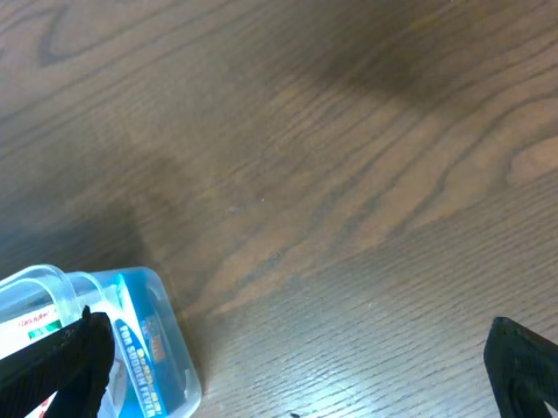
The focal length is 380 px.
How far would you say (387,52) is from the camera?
245 millimetres

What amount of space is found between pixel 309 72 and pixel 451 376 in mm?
220

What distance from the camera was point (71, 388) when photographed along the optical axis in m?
0.085

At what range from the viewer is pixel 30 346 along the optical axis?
7.5 centimetres

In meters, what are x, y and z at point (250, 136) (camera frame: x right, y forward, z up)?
(-0.020, 0.272, 0.052)

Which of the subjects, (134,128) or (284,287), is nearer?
(284,287)

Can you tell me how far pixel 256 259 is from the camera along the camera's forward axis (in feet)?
0.881

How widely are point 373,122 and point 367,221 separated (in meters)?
0.066

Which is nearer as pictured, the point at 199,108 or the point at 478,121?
the point at 478,121

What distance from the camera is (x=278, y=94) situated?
0.874ft

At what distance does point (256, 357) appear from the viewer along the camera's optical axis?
26.7 centimetres

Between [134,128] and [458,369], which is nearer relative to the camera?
[458,369]

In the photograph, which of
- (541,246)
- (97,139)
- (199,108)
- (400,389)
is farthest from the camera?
(97,139)

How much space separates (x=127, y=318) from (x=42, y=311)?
1.94 inches

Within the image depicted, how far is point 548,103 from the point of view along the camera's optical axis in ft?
0.712

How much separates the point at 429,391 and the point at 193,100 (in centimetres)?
25.9

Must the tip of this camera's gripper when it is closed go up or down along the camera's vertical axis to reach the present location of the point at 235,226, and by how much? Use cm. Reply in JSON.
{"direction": "up", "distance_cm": 2.2}

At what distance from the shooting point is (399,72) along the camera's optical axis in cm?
24.3

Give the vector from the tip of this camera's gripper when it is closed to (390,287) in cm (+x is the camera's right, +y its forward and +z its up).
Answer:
(6.8, 14.7, -1.7)

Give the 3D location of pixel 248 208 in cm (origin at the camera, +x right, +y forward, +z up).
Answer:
(-2.1, 27.1, 0.0)

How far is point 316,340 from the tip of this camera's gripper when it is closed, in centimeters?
17.1

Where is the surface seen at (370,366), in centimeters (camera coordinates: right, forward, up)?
(6.0, 24.4, -10.3)

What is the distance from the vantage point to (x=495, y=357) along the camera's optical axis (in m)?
0.089

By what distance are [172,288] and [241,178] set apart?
0.098 meters

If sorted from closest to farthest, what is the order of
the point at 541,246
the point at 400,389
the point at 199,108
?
the point at 541,246 < the point at 400,389 < the point at 199,108

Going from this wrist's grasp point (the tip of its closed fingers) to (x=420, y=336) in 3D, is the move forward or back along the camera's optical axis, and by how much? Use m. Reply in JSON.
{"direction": "forward", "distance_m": 0.141}

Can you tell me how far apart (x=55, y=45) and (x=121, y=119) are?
0.094 meters
